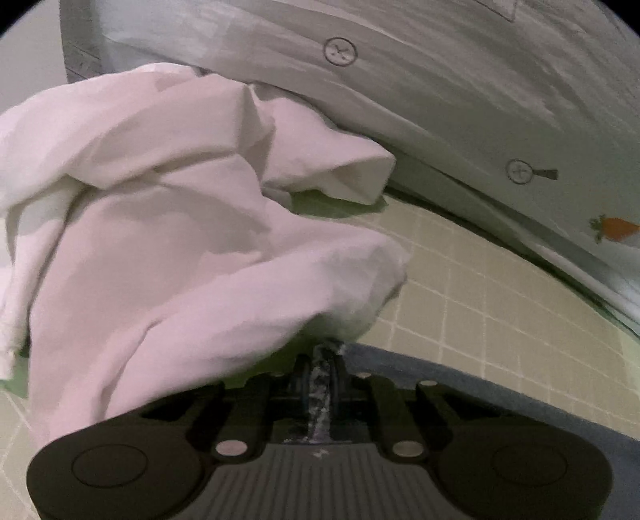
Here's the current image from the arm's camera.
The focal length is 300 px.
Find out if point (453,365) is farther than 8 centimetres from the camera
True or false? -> True.
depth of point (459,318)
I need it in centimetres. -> 21.5 centimetres.
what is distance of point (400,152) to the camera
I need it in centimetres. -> 25.7 centimetres.
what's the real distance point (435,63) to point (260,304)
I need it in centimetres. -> 22.2 centimetres.
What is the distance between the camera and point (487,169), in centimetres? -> 22.6 centimetres.
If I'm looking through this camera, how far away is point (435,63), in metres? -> 0.173 metres.
